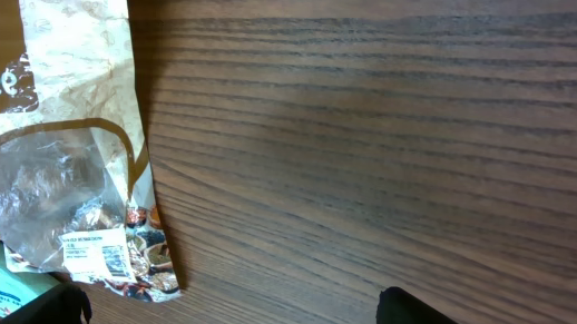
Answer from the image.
In gripper coordinates, the offset from the fingertips to the crinkled bag near (x=12, y=105) is 0.104 m to the left, 0.031 m up and 0.089 m forward.
I need to move sideways to line up with the white barcode label near (x=97, y=257), and the move is 0.093 m to the left.
Measured from the camera, the white barcode label near (x=97, y=257) is 0.236 m away.
